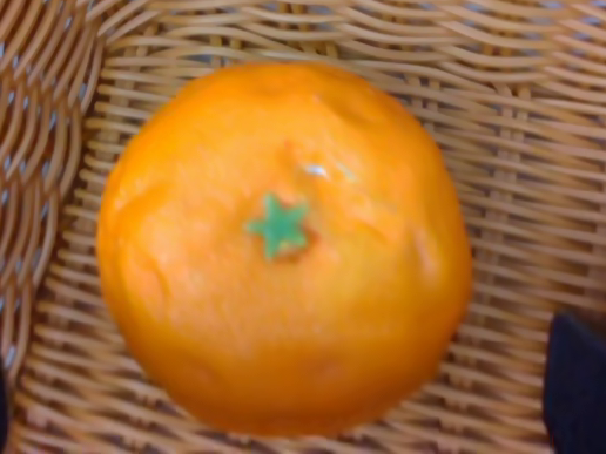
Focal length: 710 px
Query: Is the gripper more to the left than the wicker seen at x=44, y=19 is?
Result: no
